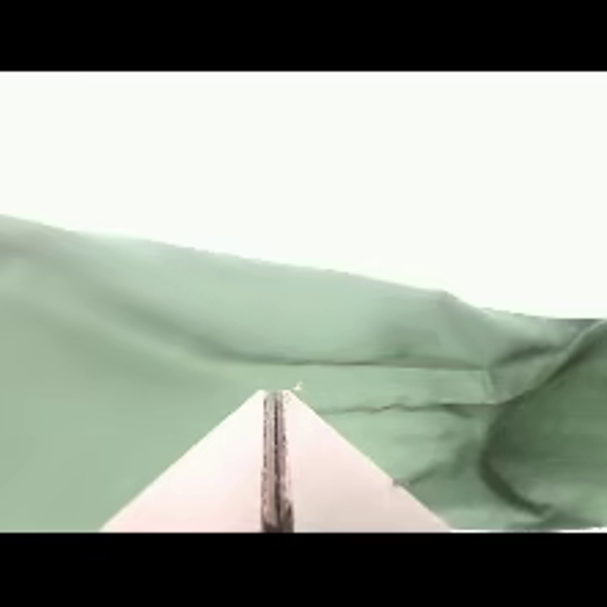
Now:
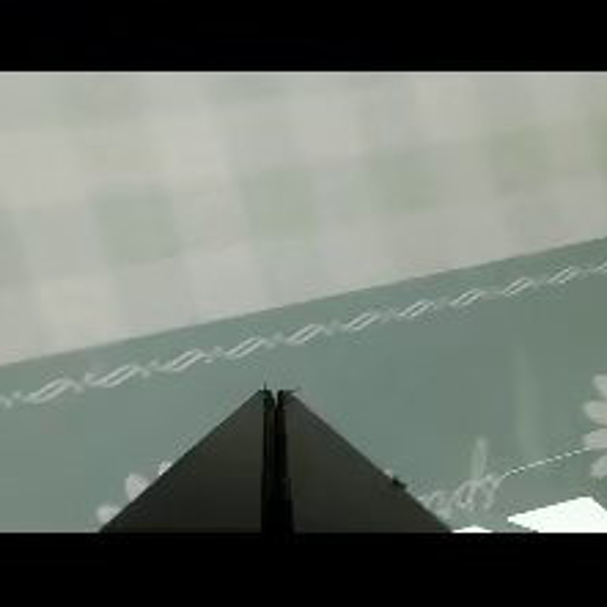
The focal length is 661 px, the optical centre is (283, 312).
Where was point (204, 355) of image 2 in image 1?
out of view
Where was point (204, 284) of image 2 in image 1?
out of view
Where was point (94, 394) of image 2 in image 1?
out of view
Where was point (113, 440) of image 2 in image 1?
out of view
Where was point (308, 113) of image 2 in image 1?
out of view
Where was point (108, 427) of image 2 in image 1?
out of view
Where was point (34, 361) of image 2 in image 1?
out of view
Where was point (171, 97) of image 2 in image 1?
out of view
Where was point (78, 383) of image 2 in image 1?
out of view
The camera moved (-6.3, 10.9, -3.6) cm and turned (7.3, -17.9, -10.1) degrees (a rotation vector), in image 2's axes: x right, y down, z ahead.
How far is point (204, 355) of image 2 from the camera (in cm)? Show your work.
In image 1: out of view, so can't triangulate
Depth by eye ≈ 35.2 cm
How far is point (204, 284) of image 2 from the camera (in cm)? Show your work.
In image 1: out of view, so can't triangulate
Depth by eye ≈ 35.2 cm
